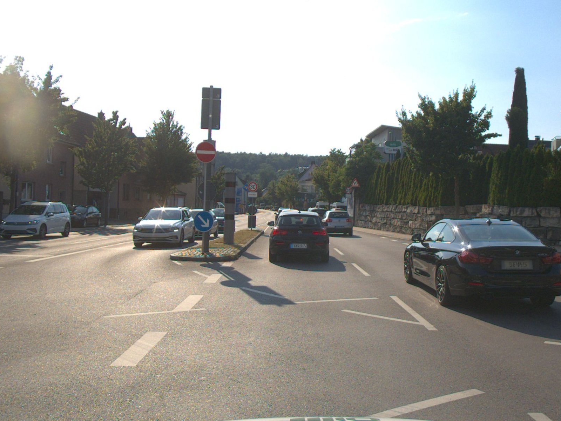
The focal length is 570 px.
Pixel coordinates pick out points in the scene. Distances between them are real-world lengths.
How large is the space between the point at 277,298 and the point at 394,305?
6.51ft

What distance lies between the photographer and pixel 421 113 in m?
30.6

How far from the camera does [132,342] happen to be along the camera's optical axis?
6.58 metres

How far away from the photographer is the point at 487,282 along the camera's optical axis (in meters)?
8.00

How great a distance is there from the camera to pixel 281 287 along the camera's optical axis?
11.0 meters

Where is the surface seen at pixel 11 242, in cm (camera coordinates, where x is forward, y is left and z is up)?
(2483, 1156, -130)

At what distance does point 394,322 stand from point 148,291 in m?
4.95

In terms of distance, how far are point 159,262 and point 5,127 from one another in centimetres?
1674

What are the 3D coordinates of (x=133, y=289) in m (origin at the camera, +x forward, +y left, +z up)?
(10.67, 2.73, -1.41)

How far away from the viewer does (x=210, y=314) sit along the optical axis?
826 cm

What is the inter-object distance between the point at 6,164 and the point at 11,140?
1302 mm

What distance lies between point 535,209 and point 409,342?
20.9 meters

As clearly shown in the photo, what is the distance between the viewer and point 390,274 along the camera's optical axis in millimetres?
13285

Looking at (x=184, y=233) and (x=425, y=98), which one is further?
(x=425, y=98)

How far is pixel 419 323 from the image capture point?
7.63 meters

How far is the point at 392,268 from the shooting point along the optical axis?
573 inches

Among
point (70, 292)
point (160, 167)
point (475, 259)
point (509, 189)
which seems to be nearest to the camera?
point (475, 259)

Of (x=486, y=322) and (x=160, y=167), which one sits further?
(x=160, y=167)

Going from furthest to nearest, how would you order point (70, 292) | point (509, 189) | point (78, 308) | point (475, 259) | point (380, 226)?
point (380, 226), point (509, 189), point (70, 292), point (78, 308), point (475, 259)

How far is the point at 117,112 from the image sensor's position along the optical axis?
45.2 m

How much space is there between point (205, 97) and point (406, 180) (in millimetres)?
24722

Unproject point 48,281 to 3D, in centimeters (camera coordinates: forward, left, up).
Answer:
(1171, 470, -137)

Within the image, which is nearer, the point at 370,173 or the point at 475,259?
the point at 475,259
